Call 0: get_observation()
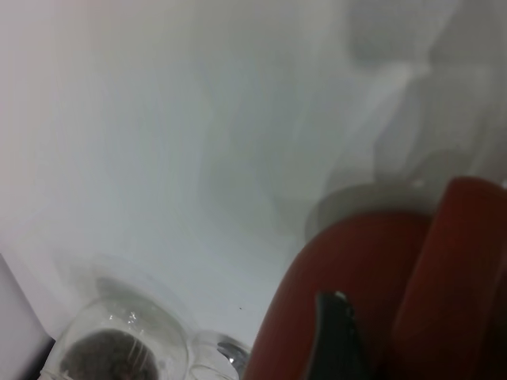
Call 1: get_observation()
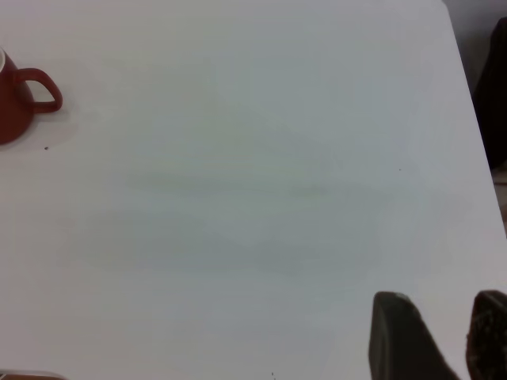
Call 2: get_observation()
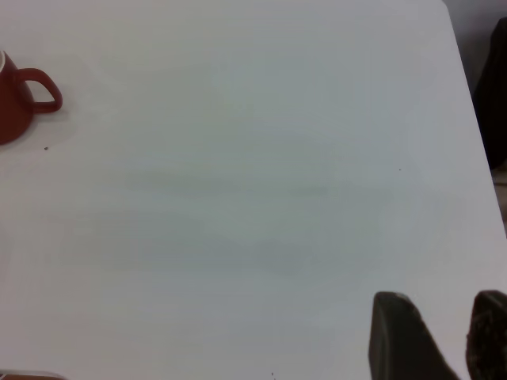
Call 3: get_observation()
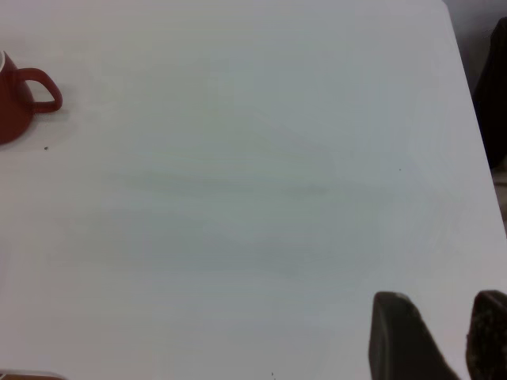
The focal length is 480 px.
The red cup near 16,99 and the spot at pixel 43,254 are 16.4 centimeters apart.
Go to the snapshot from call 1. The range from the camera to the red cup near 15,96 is 49.8 centimeters.
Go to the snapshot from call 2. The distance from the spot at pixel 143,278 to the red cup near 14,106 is 22.4 centimeters.
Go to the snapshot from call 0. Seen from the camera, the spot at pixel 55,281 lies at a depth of 40.2 centimeters.
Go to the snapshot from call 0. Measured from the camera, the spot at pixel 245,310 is 27.3 centimeters away.
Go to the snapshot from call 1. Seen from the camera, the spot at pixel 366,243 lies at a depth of 50.4 centimeters.
